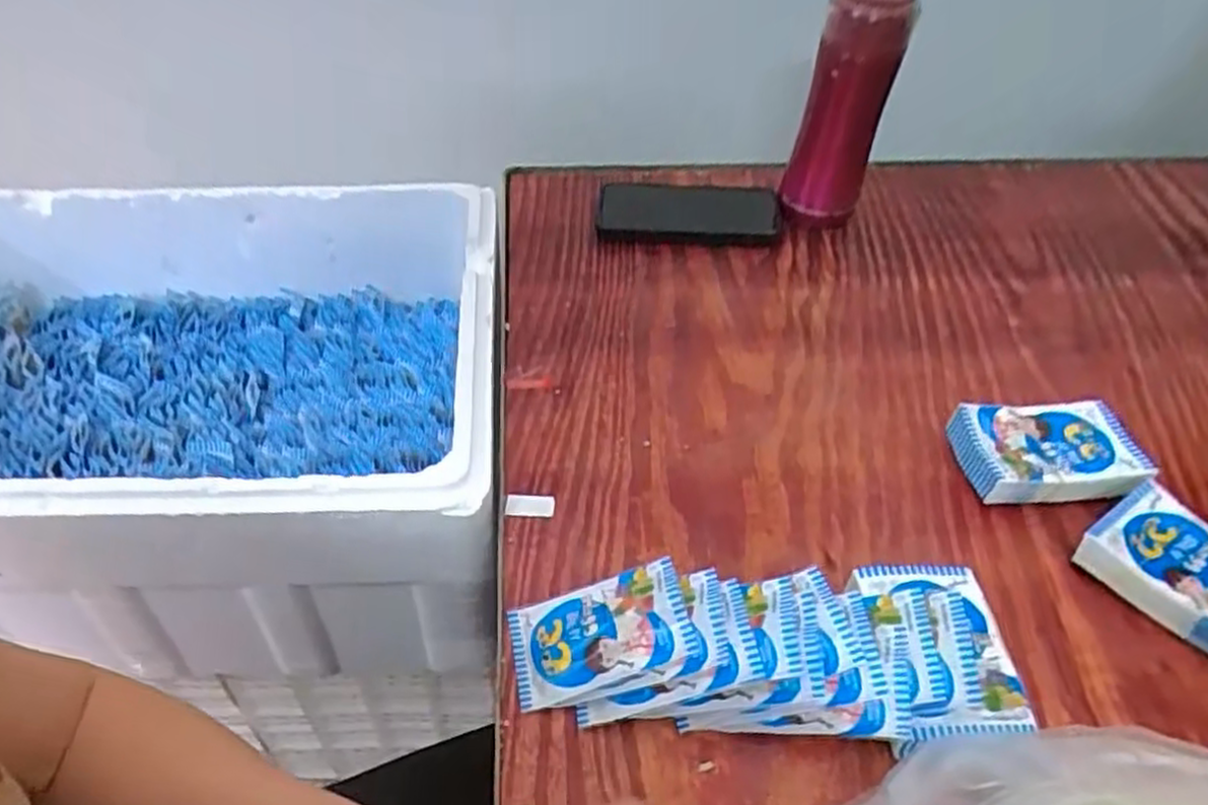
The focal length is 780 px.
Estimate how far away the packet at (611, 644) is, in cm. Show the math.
Opposite edges: (515, 668), (687, 611)
Actual size ≈ 10.3 cm
Apparent size = sqrt((687 - 515)^2 + (668 - 611)^2) = 181 px
Distance from the camera = focal length * actual size / apparent size = 780 * 10.3 / 181 = 44.4 cm
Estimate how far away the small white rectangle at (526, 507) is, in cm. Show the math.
Opposite edges: (505, 505), (555, 507)
Actual size ≈ 3.4 cm
Apparent size = sqrt((555 - 505)^2 + (507 - 505)^2) = 50 px
Distance from the camera = focal length * actual size / apparent size = 780 * 3.4 / 50 = 53.0 cm
